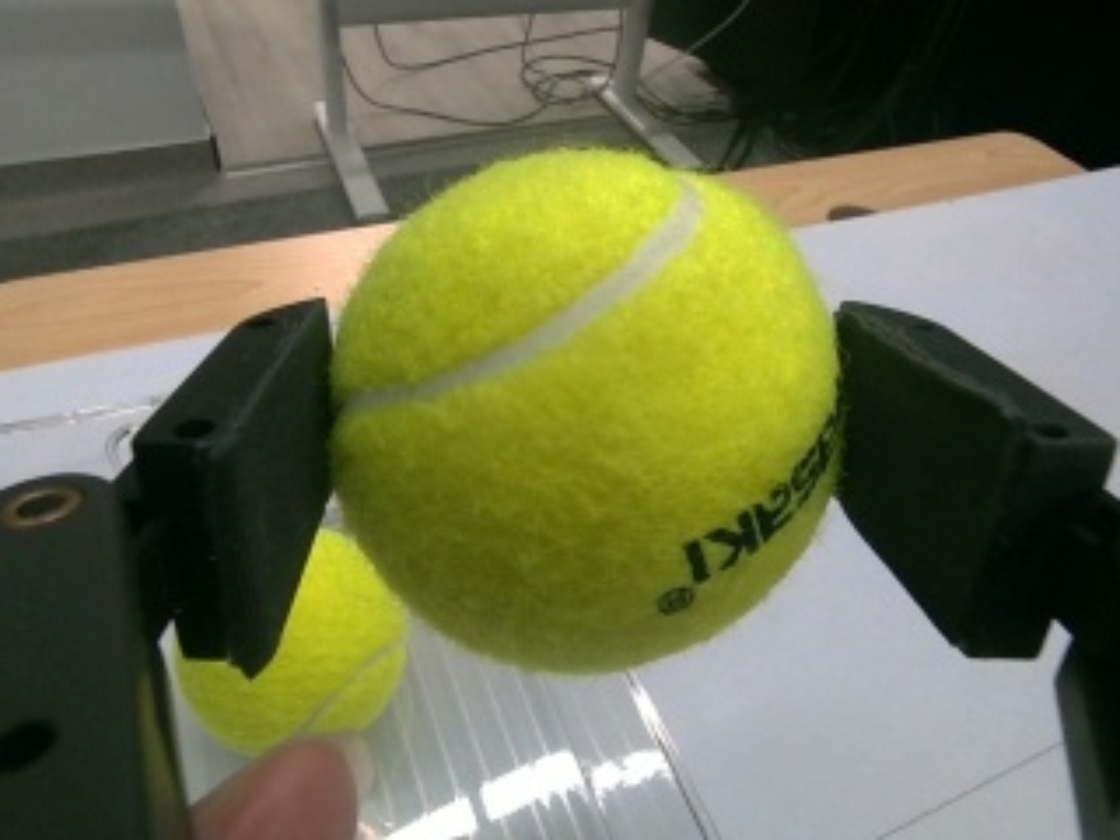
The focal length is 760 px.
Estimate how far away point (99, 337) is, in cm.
39.3
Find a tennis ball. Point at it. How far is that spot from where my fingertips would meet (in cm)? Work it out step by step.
Where the fingertips would meet: pixel (565, 387), depth ~ 10.8 cm
Tennis ball: pixel (586, 411), depth ~ 6.8 cm
Forward = object depth - fingertip depth = 6.8 - 10.8 = -4.0 cm
Right of the fingertips ~ 0.0 cm
Down from the fingertips ~ 0.4 cm
Total distance = sqrt(forward**2 + right**2 + down**2) = sqrt((-4.0)**2 + 0.0**2 + 0.4**2) = 4.0 cm
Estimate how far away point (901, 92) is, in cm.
151.5
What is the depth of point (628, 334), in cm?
6.8
